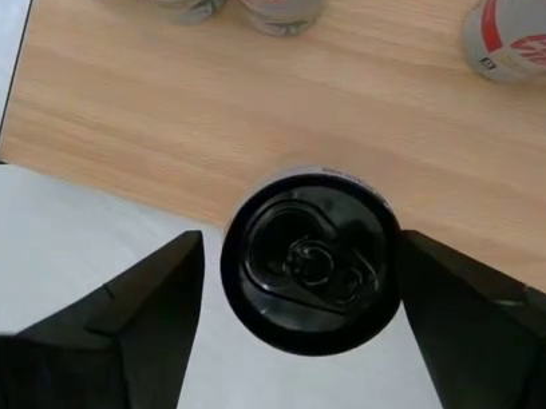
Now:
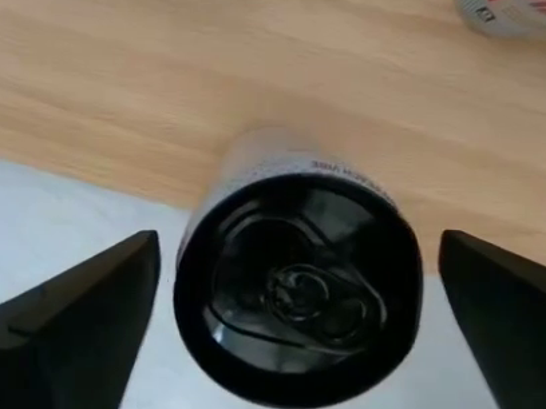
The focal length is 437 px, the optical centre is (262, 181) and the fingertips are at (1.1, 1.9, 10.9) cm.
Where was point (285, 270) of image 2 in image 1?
[301, 245]
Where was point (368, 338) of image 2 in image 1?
[365, 303]
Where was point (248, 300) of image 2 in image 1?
[273, 267]
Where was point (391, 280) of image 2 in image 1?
[381, 258]
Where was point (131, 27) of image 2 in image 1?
[188, 77]
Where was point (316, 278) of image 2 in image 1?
[324, 252]
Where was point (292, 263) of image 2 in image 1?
[307, 240]
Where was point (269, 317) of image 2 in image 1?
[289, 281]
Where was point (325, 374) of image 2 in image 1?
[333, 334]
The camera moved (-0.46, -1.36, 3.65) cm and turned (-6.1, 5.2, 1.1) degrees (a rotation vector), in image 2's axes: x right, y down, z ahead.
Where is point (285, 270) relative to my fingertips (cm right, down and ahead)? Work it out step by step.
In image 1: (301, 245)
Lens distortion: small
Without the rotation = (301, 245) rotated by (6.1, -5.2, -1.1) degrees = (262, 197)
Shift in y = 197 - 270 = -73 px
Pixels from centre = 197 - 181 = 16 px
Depth = (focal length · move down - pixels from centre · move ahead) / shift = (437 · (-1.36) - 16 · 3.65) / (-73) = (-594.32 - 58.4) / (-73) = -652.72 / (-73) = 8.9 cm
Right of the camera = (x - centre x) · depth / focal length = (285 - 262) · 8.9 / 437 = 0.5 cm
Down from the camera = (y - centre y) · depth / focal length = (270 - 181) · 8.9 / 437 = 1.8 cm
Offset = (right, down, depth) - fingertips = (0.5, 1.8, 8.9) - (1.1, 1.9, 10.9) = (-0.6, -0.1, -2.0) cm
Between the fingers? yes
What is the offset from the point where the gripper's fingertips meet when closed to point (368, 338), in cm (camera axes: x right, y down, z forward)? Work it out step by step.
In image 1: (365, 303)
Lens distortion: small
Without the rotation = (365, 303) rotated by (6.1, -5.2, -1.1) degrees = (324, 251)
Shift in y = 251 - 338 = -87 px
Pixels from centre = 251 - 181 = 70 px
Depth = (focal length · move down - pixels from centre · move ahead) / shift = (437 · (-1.36) - 70 · 3.65) / (-87) = (-594.32 - 255.5) / (-87) = -849.82 / (-87) = 9.8 cm
Right of the camera = (x - centre x) · depth / focal length = (368 - 262) · 9.8 / 437 = 2.4 cm
Down from the camera = (y - centre y) · depth / focal length = (338 - 181) · 9.8 / 437 = 3.5 cm
Offset = (right, down, depth) - fingertips = (2.4, 3.5, 9.8) - (1.1, 1.9, 10.9) = (1.3, 1.6, -1.1) cm
Between the fingers? maybe
